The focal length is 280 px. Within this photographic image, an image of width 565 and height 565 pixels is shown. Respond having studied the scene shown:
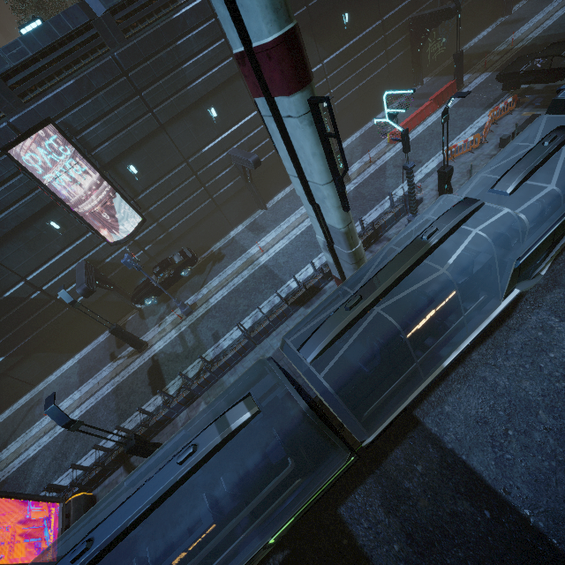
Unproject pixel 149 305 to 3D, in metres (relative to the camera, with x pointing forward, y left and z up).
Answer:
(18.70, 8.80, -1.55)

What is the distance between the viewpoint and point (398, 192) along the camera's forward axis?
55.9 ft

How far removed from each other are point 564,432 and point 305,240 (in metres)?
13.7

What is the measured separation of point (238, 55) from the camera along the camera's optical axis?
7250 millimetres

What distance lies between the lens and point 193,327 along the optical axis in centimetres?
1700

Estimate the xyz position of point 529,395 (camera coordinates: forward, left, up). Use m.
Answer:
(9.49, -8.29, -3.78)

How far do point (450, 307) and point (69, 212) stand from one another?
1984cm

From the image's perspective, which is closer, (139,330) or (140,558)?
(140,558)

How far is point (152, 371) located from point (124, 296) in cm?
648

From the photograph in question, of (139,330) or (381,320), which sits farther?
(139,330)

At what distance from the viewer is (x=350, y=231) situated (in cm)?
993

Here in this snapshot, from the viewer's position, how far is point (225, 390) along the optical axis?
13.2 metres

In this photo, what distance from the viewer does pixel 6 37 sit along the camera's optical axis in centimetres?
7944

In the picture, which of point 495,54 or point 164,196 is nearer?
point 164,196

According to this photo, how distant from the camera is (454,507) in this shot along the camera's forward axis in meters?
8.57

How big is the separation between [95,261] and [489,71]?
31729 mm

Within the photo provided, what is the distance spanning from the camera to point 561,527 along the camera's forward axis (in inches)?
296

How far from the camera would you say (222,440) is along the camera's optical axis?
6273 mm

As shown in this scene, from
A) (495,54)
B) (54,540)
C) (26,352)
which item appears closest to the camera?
(54,540)

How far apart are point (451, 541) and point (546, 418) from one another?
15.7 feet

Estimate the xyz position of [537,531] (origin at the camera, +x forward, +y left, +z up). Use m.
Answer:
(7.64, -6.89, -6.72)

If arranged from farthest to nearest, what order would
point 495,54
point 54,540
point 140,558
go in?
point 495,54 > point 54,540 > point 140,558

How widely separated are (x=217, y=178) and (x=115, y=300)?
446 inches
